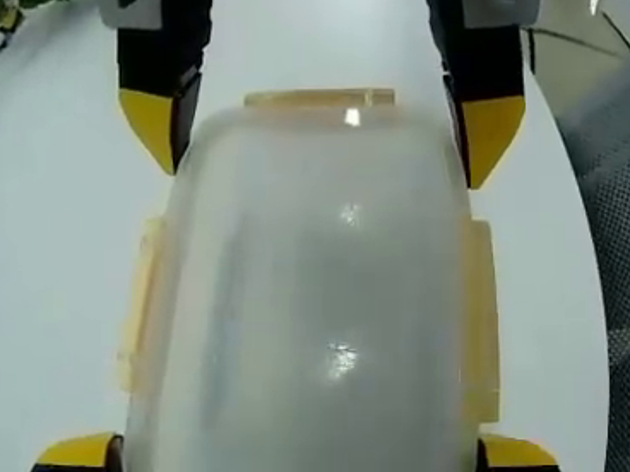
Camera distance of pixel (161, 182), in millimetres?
Close to 226 mm.
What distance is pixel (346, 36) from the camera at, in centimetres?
Its depth is about 27.3 cm.
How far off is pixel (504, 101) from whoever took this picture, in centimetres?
Pixel (504, 101) sits about 9.1 cm away.
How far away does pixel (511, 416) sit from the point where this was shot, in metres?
Around 0.142 m.
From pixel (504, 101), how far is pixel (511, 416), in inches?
approx 5.6 in
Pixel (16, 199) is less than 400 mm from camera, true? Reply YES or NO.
YES.
